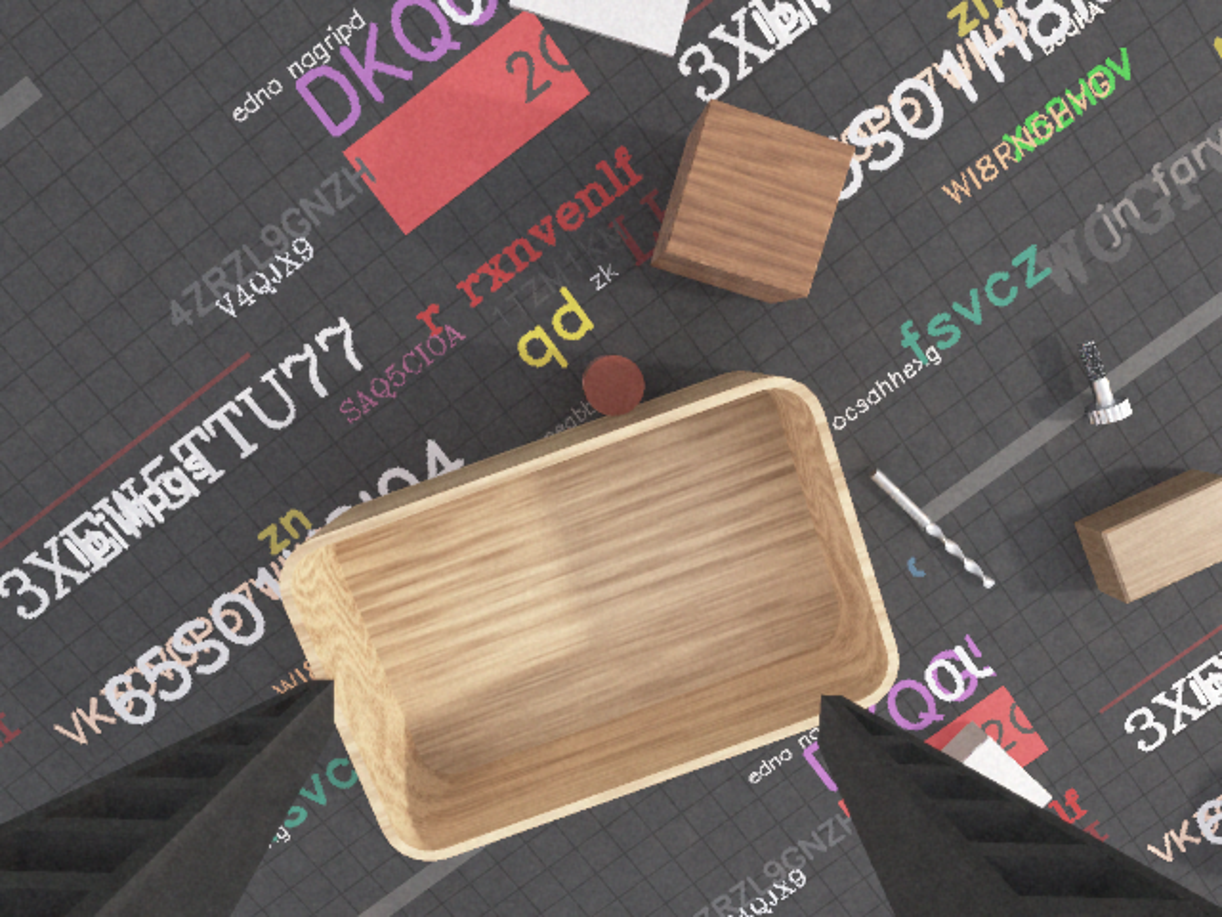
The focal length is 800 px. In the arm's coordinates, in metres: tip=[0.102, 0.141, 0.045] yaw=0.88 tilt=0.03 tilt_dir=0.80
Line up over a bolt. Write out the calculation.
Bolt: pixel (1100, 388)
Going straight down, the gripper lands at: (574, 557)
Error right in the image ≈ 0.191 m
Error up in the image ≈ 0.071 m
Image right, in the arm's axes = (cos(yaw), sin(yaw)) = (cos(0.88), sin(0.88)) = (0.637, 0.771)
Image up, in the arm's axes = (-sin(yaw), cos(yaw)) = (-0.771, 0.637)
Move = error right × image right + error up × image up = 0.191 × (0.637, 0.771) + 0.071 × (-0.771, 0.637) = (0.067, 0.192) m
New position = tip + move = (0.102, 0.141) + (0.067, 0.192) = (0.169, 0.333) m
Distance to move = √(0.067² + 0.192²) = 0.203 m
Already lined up (within 0.02 m)? 0.203 ≥ 0.02, so no
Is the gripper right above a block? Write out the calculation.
Block: pixel (751, 205)
Going straight down, the gripper lands at: (574, 557)
Error right in the image ≈ 0.049 m
Error up in the image ≈ 0.123 m
Image right, in the arm's axes = (cos(yaw), sin(yaw)) = (cos(0.88), sin(0.88)) = (0.637, 0.771)
Image up, in the arm's axes = (-sin(yaw), cos(yaw)) = (-0.771, 0.637)
Move = error right × image right + error up × image up = 0.049 × (0.637, 0.771) + 0.123 × (-0.771, 0.637) = (-0.064, 0.116) m
New position = tip + move = (0.102, 0.141) + (-0.064, 0.116) = (0.038, 0.257) m
Distance to move = √((-0.064)² + 0.116²) = 0.132 m
Lined up (within 0.02 m)? 0.132 ≥ 0.02, so no
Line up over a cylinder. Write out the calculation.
Cylinder: pixel (613, 384)
Going straight down, the gripper lands at: (574, 557)
Error right in the image ≈ 0.010 m
Error up in the image ≈ 0.067 m
Image right, in the arm's axes = (cos(yaw), sin(yaw)) = (cos(0.88), sin(0.88)) = (0.637, 0.771)
Image up, in the arm's axes = (-sin(yaw), cos(yaw)) = (-0.771, 0.637)
Move = error right × image right + error up × image up = 0.010 × (0.637, 0.771) + 0.067 × (-0.771, 0.637) = (-0.045, 0.050) m
New position = tip + move = (0.102, 0.141) + (-0.045, 0.050) = (0.057, 0.191) m
Distance to move = √((-0.045)² + 0.050²) = 0.067 m
Already lined up (within 0.02 m)? 0.067 ≥ 0.02, so no
